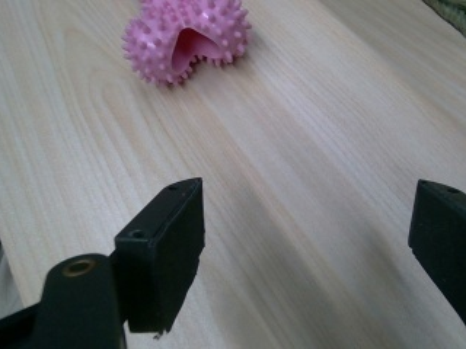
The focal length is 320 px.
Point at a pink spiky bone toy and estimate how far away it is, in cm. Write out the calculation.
Position in the image: (182, 31)
Endpoints: (124, 42), (246, 42)
Size in pixels = 246 − 124 = 122 px
True size ≈ 5.4 cm
Depth = focal length × true size ÷ size in pixels = 320 × 5.4 ÷ 122 = 14.2 cm
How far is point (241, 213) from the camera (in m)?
0.132
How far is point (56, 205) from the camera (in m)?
0.140
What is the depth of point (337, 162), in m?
0.136
